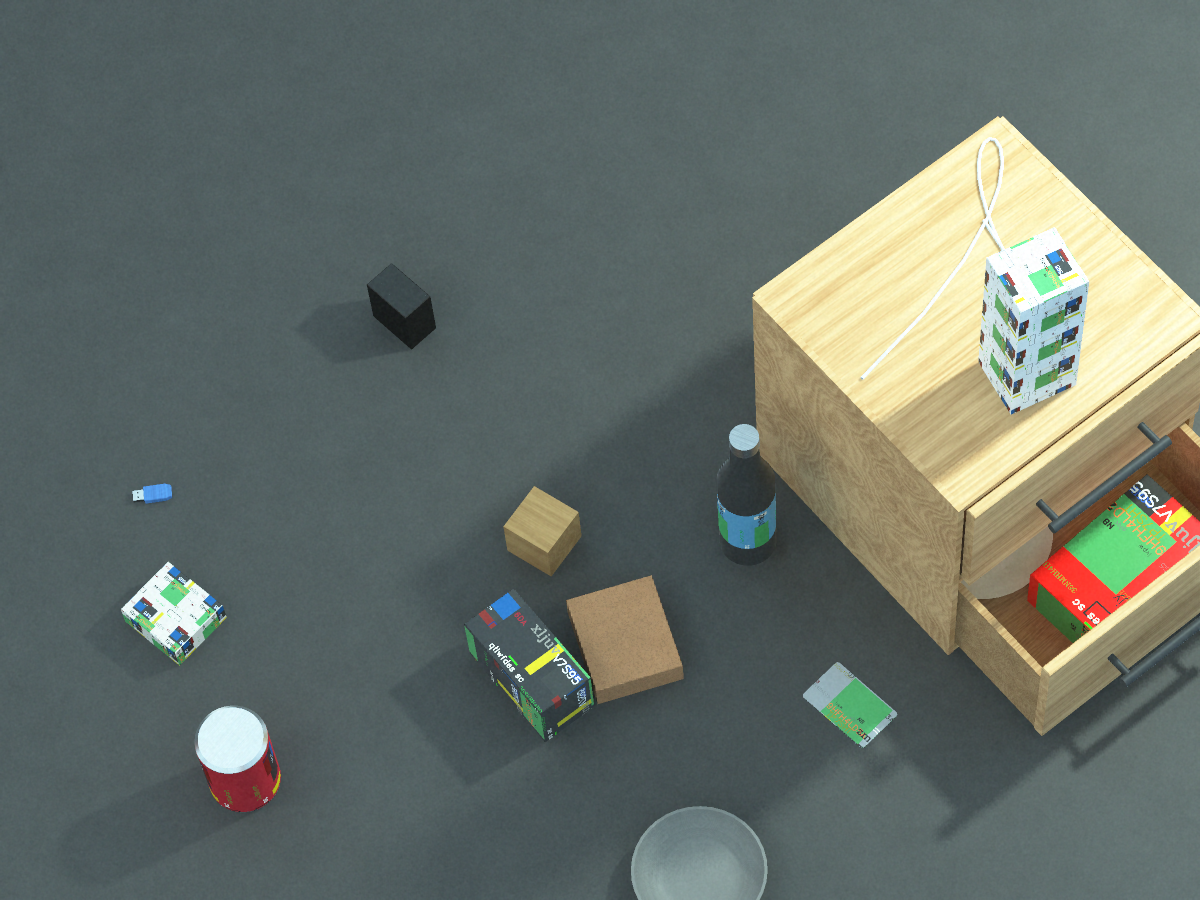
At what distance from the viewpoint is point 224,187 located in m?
4.165

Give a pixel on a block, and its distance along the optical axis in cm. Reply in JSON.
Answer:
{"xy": [542, 531], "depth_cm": 388.2}

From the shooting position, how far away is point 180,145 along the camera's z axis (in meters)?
4.194

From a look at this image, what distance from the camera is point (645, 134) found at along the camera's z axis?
4169 millimetres

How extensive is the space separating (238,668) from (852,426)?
2.324ft

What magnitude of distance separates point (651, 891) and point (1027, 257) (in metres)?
0.763

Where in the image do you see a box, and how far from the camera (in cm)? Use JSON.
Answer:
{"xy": [1113, 558], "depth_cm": 381.4}

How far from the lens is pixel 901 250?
3.702 meters

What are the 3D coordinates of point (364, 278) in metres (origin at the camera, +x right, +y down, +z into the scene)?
(-0.259, -0.188, 4.101)

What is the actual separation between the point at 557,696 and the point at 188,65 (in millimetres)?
935

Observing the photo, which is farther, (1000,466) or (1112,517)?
(1112,517)

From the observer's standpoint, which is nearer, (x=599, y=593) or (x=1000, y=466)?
(x=1000, y=466)

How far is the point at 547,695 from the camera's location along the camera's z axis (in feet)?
12.384

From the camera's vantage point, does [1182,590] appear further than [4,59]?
No

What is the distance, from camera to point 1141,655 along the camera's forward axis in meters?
3.824

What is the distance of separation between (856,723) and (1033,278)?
593 millimetres

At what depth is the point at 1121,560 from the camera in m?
3.813

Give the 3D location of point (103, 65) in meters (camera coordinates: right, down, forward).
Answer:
(-0.566, -0.438, 4.250)

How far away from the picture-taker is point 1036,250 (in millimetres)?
3462
